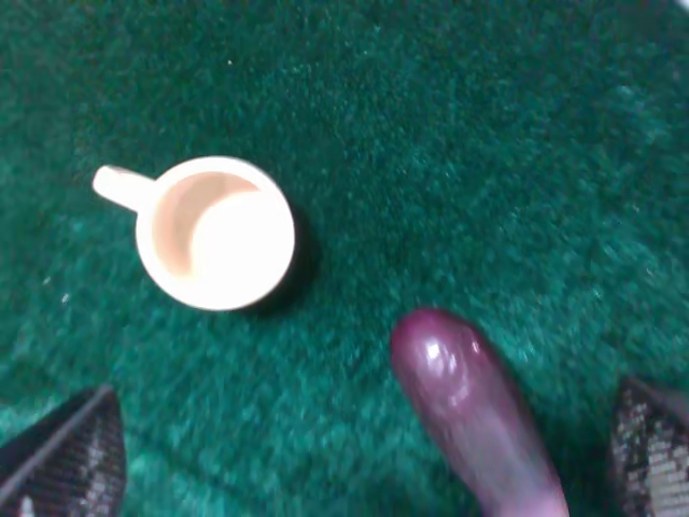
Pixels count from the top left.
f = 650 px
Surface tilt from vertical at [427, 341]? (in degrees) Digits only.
64

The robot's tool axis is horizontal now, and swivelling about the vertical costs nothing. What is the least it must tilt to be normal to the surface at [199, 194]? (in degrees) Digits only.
32

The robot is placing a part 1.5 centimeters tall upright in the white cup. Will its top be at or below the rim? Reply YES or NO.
YES

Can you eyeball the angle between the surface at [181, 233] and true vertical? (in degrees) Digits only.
30

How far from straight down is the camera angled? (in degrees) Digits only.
13

